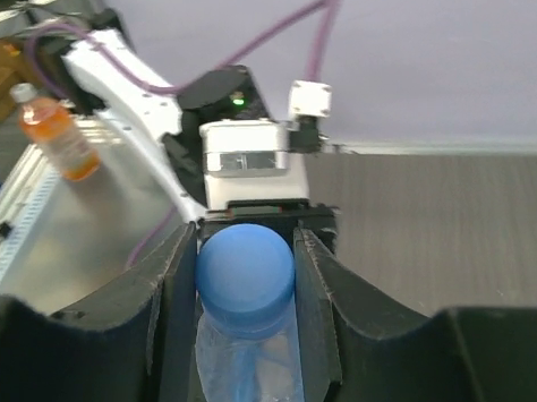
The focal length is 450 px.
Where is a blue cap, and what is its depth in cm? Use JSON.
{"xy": [246, 263], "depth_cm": 13.1}
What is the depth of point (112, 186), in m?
0.848
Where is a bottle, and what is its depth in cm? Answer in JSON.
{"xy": [47, 122], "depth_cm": 77.0}
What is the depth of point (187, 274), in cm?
11.6
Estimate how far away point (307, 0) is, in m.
0.652
